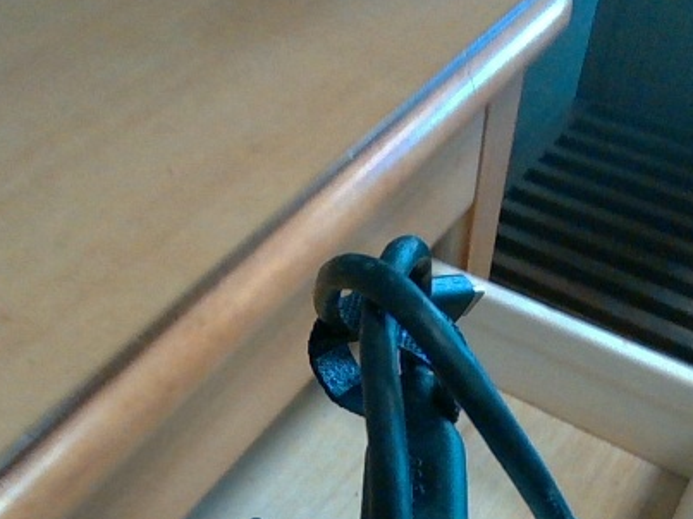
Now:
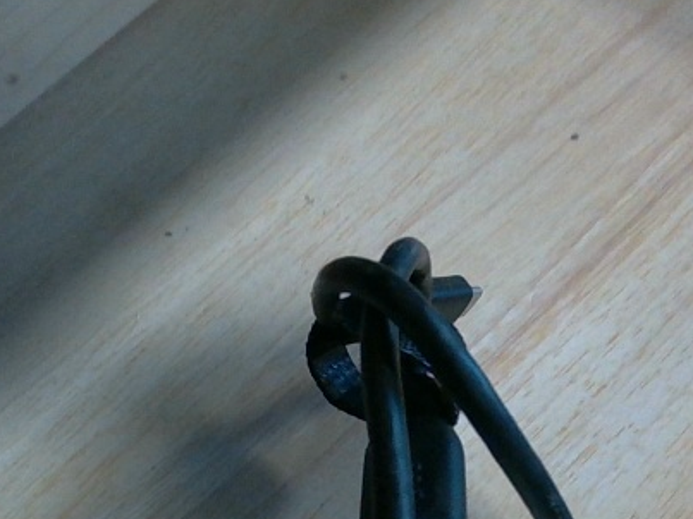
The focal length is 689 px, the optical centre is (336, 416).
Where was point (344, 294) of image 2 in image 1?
on the gripper
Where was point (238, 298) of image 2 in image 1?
out of view
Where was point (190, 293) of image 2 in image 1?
out of view
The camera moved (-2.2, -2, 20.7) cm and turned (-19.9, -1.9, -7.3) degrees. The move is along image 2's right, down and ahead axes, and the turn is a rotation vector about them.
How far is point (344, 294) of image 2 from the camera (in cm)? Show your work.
Match in image 1: it moves with the camera, so can't triangulate
Depth ≈ 9.7 cm
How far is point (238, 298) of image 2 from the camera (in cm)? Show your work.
Match in image 1: out of view, so can't triangulate
Depth ≈ 16.4 cm
